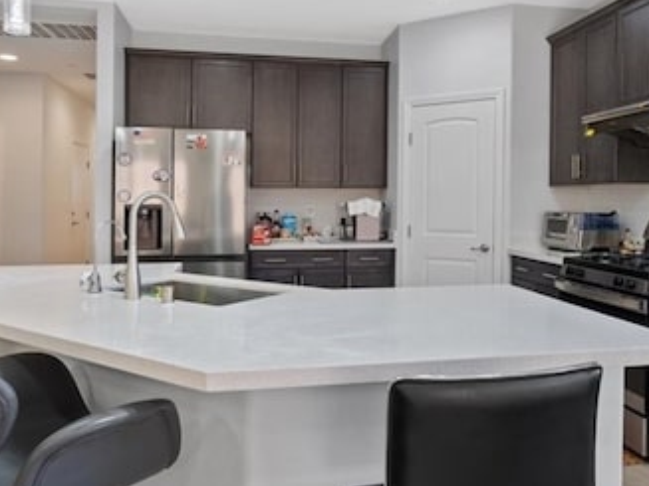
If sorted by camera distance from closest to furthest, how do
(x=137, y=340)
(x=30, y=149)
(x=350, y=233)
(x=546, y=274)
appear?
(x=137, y=340) < (x=546, y=274) < (x=350, y=233) < (x=30, y=149)

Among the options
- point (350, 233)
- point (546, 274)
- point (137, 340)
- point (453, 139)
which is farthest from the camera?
point (350, 233)

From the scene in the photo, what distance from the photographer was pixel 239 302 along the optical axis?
7.31 feet

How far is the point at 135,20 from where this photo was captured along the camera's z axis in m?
4.82

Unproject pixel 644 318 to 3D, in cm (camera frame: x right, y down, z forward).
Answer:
(155, 36, 284)

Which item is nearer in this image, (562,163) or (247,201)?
(562,163)

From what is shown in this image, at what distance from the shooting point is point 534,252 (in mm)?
3905

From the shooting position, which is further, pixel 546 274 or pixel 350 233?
pixel 350 233

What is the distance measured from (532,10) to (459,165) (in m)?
1.23

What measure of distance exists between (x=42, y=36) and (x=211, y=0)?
189cm

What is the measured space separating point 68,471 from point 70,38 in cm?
489

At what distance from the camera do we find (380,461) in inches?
64.1

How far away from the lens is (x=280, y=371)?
129 centimetres

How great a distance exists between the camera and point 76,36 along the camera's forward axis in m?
5.23

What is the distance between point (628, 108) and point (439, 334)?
7.55 feet

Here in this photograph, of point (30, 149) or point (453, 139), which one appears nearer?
point (453, 139)

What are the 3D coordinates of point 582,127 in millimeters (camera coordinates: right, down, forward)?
(1734, -774, 3883)

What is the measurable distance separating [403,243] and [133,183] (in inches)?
82.3

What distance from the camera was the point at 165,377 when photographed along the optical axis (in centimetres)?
134

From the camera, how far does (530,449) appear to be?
1.14 meters

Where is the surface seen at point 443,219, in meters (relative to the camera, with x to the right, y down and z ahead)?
(0.92, -0.19, 4.55)

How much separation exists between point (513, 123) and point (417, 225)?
1.07 metres

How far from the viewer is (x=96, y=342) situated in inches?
59.9
